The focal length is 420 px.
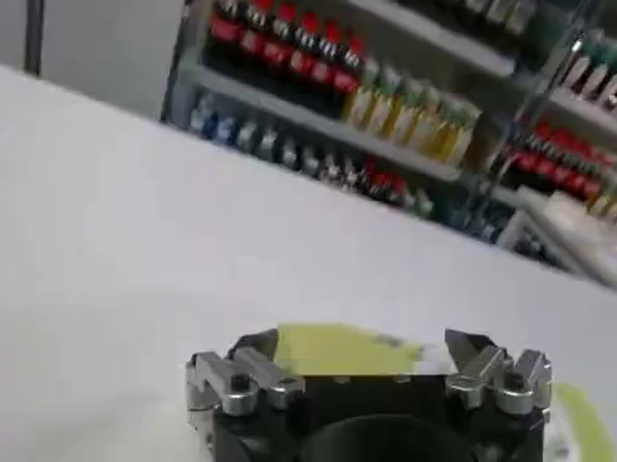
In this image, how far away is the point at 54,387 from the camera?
0.226 metres

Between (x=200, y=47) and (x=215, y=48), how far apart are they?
41 millimetres

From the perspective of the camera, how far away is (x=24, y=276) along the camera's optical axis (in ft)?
0.911

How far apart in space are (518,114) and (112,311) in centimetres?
121.5

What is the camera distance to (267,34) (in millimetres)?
1154

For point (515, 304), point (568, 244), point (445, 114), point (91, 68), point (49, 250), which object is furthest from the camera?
point (91, 68)

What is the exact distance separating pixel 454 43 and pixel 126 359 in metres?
1.219

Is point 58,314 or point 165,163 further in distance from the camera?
point 165,163

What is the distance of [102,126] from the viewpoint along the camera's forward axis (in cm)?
49.1

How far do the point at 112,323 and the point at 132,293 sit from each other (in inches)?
1.23

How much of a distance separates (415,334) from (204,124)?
1.076 meters

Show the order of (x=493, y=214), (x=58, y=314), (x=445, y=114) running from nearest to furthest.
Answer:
(x=58, y=314) < (x=445, y=114) < (x=493, y=214)

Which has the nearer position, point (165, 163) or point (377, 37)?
point (165, 163)

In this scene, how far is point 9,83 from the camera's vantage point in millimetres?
493

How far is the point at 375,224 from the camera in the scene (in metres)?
0.553

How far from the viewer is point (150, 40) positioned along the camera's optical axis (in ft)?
5.526

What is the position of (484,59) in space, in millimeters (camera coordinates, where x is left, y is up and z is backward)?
(-528, 513, -1202)

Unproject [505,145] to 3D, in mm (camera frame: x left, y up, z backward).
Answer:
(-589, 257, -1194)

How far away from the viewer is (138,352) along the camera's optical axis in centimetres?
26.1

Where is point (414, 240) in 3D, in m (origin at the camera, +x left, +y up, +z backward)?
(-0.145, -0.013, -0.558)

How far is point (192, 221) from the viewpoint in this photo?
0.402m

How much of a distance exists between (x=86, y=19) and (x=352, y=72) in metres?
1.139
